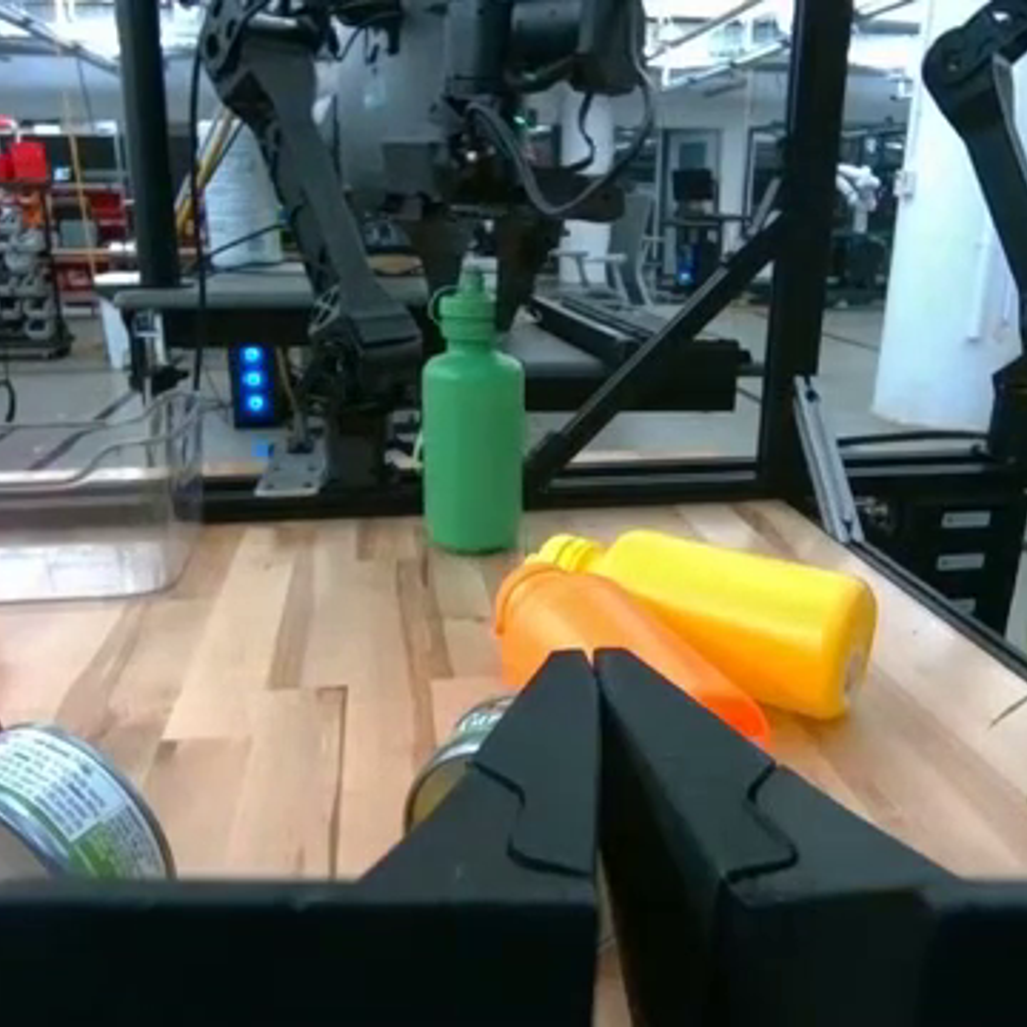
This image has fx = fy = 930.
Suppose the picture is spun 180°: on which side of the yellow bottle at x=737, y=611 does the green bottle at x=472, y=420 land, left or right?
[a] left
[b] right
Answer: [b]
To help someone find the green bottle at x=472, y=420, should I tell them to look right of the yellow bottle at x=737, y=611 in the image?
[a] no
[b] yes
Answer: [a]
